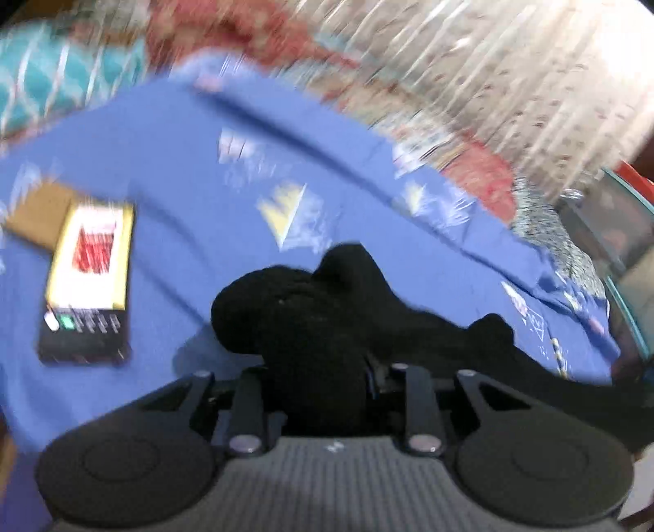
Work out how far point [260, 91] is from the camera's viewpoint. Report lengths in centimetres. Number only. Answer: 52.7
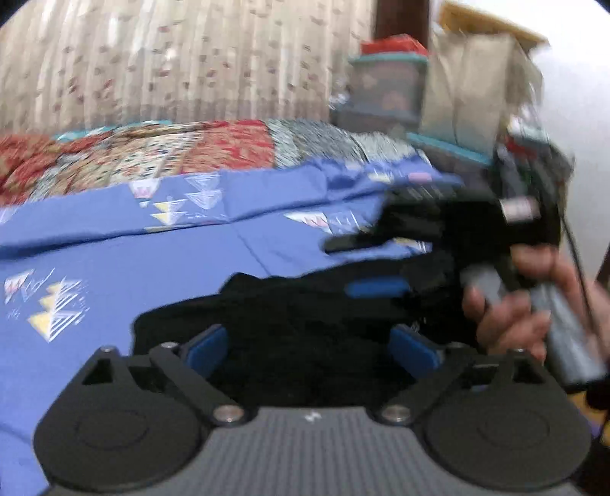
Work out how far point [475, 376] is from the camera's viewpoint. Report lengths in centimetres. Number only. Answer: 7.3
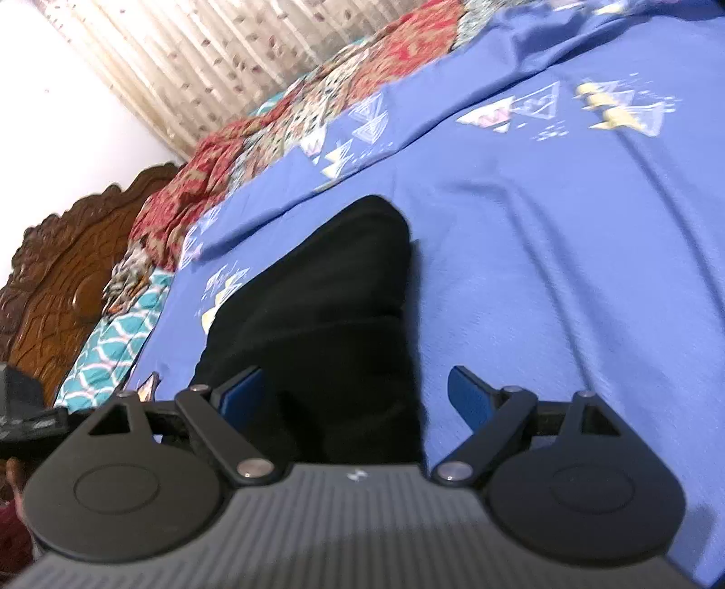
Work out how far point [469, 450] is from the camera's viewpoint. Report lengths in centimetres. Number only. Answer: 6.1
